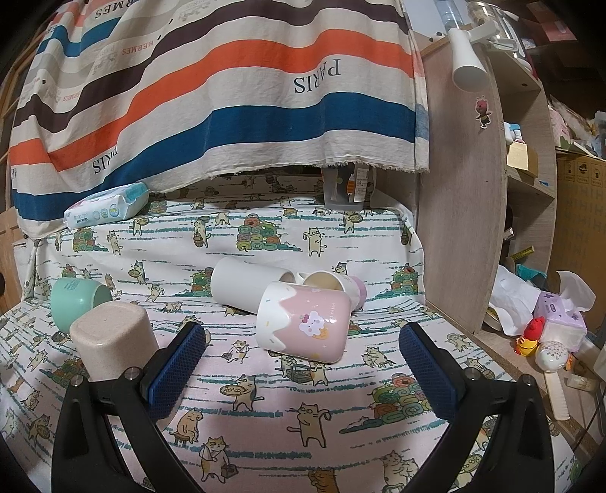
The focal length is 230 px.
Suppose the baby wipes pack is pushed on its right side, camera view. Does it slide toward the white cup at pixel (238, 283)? no
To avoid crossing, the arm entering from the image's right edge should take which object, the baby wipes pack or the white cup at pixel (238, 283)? the white cup
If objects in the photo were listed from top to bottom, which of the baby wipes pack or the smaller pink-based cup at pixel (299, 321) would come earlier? the baby wipes pack
